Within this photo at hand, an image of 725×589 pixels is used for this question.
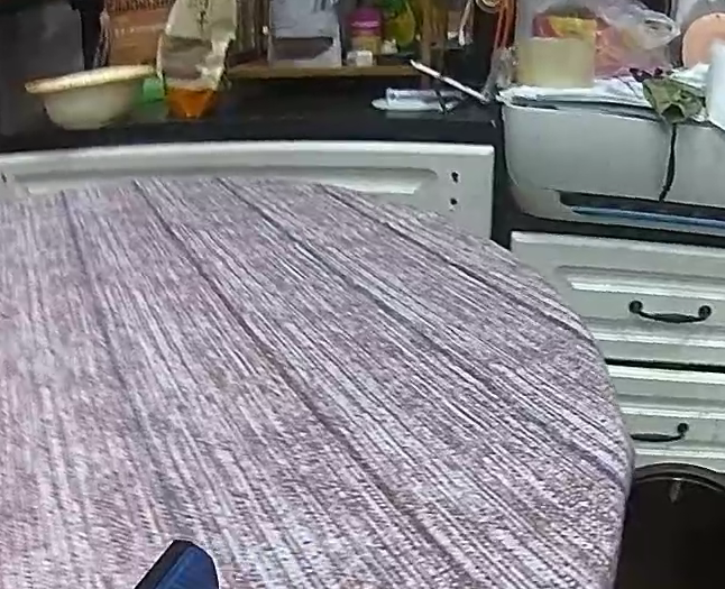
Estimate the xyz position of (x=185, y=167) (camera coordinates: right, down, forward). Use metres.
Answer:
(-0.239, -0.169, 0.892)

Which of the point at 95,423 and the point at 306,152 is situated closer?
the point at 95,423

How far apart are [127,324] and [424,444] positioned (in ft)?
0.728

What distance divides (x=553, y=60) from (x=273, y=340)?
585 mm

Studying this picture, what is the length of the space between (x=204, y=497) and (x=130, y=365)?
131mm

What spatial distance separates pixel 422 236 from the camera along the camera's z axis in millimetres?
541

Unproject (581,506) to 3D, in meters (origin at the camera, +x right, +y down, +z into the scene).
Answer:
(0.085, 0.084, 0.253)

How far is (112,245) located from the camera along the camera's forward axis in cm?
56.0

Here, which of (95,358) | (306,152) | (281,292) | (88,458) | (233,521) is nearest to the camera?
(233,521)

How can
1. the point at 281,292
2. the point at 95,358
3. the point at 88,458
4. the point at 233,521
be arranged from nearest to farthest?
the point at 233,521
the point at 88,458
the point at 95,358
the point at 281,292

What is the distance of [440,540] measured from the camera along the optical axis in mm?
244

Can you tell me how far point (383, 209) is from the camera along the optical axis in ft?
1.989

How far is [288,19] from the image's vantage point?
3.324 ft

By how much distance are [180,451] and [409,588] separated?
0.130 meters

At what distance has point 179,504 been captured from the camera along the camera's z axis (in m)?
0.268

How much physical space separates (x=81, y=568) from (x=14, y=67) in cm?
147.5

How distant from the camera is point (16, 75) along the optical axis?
1380 millimetres

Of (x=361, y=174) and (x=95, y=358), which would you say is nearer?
(x=95, y=358)

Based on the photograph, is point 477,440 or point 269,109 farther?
point 269,109

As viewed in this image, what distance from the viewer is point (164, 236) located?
22.49 inches

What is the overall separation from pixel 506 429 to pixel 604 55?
71.8 centimetres

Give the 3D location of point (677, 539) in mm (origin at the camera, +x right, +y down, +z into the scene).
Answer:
(261, 207, 512)

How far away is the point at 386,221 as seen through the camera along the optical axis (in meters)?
0.574
